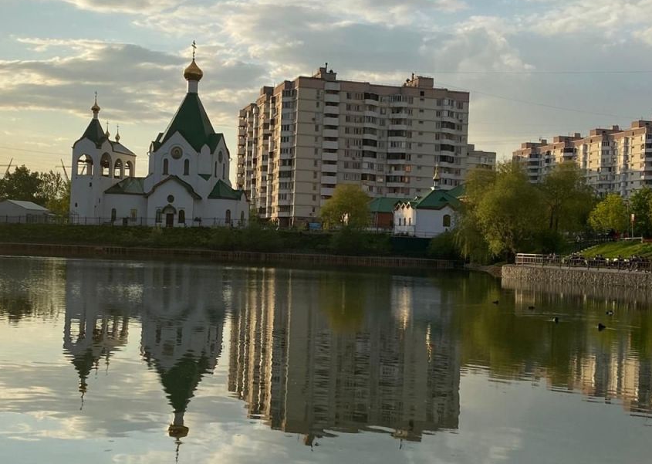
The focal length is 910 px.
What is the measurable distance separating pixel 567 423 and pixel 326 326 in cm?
1378

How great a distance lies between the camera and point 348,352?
2264 centimetres

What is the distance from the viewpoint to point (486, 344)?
25.8 m

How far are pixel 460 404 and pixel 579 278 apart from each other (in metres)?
43.1

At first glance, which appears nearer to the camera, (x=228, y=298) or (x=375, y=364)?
(x=375, y=364)

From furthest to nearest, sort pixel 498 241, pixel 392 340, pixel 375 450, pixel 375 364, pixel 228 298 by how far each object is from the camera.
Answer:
pixel 498 241, pixel 228 298, pixel 392 340, pixel 375 364, pixel 375 450

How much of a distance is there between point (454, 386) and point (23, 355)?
9407 mm

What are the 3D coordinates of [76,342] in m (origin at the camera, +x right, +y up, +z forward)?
(-6.19, -2.73, 22.52)

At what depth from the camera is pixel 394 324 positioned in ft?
99.4

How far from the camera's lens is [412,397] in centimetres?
1700

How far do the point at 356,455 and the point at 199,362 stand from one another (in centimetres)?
821

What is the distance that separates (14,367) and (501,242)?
5996 cm

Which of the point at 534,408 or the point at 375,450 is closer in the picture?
the point at 375,450

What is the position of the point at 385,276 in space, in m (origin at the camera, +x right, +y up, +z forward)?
(4.26, -3.21, 65.67)

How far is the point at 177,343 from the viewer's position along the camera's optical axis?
23.1 metres

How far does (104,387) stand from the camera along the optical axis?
16767mm

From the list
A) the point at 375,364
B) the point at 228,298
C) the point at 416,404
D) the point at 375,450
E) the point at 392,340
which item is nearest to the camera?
the point at 375,450

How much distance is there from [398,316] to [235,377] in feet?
51.4

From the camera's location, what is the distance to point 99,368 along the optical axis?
18.8 metres

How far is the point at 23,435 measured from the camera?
13011mm

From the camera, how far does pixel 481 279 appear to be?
66496 millimetres

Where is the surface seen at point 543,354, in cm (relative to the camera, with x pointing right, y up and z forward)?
(568, -320, 2401)

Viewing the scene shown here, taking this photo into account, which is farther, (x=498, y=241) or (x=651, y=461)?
(x=498, y=241)
